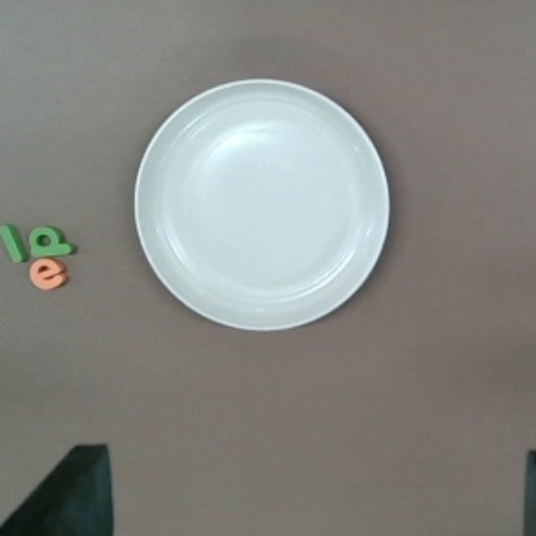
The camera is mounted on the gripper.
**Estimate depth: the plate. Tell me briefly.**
The camera is separated from the plate by 0.574 m.

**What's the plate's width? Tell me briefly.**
The estimated width of the plate is 0.200 m.

